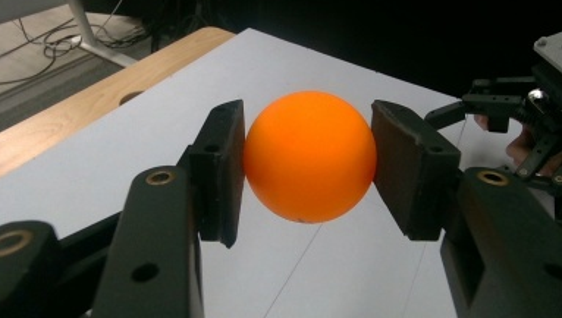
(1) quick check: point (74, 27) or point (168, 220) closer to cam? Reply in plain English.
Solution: Of the two, point (74, 27) and point (168, 220), the one nearest the camera is point (168, 220).
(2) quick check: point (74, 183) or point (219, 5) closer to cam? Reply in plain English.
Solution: Of the two, point (74, 183) and point (219, 5), the one nearest the camera is point (74, 183).
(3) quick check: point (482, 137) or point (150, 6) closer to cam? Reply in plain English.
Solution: Of the two, point (482, 137) and point (150, 6), the one nearest the camera is point (482, 137).
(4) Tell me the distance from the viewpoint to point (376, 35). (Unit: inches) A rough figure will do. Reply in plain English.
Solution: The distance from the camera to point (376, 35) is 46 inches.
